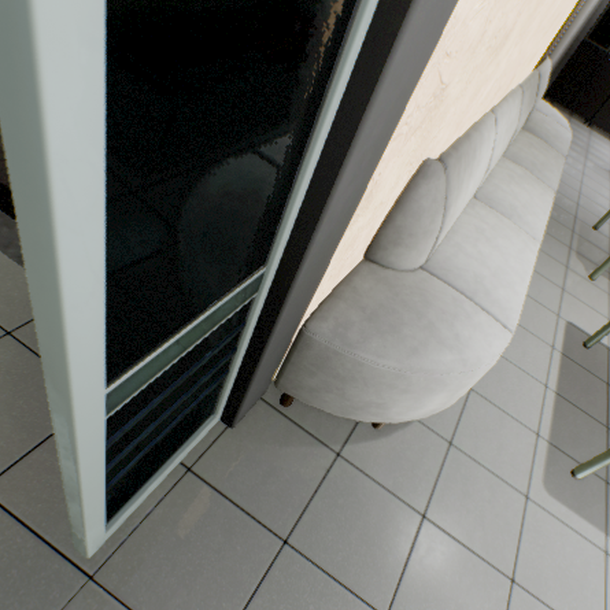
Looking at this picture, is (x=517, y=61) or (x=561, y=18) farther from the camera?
(x=561, y=18)

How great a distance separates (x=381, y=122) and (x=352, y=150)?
0.13 metres

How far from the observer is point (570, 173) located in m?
6.79

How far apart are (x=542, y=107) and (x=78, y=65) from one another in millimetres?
6878

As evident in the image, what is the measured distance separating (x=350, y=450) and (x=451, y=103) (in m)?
1.67

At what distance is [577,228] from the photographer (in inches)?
210

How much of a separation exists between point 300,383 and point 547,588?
155 cm

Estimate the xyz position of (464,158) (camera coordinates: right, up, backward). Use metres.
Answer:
(0.81, 0.72, -2.27)

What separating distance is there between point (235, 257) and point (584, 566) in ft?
7.80

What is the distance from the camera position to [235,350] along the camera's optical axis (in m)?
1.60

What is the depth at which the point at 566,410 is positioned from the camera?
9.48 ft

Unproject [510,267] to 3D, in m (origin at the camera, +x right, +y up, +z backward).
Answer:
(1.23, 0.21, -2.62)

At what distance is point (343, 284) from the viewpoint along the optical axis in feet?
6.50

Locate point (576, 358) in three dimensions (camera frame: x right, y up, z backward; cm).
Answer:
(216, -43, -337)

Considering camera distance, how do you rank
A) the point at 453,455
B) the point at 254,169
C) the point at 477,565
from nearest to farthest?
the point at 254,169, the point at 477,565, the point at 453,455

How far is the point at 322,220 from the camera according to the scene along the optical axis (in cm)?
122

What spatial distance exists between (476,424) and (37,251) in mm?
2497

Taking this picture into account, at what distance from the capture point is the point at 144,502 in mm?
1649

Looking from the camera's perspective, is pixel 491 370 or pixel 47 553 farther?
pixel 491 370

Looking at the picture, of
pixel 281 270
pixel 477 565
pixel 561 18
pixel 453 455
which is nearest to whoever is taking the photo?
pixel 281 270

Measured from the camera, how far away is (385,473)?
2081mm

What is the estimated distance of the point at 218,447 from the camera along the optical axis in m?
1.90
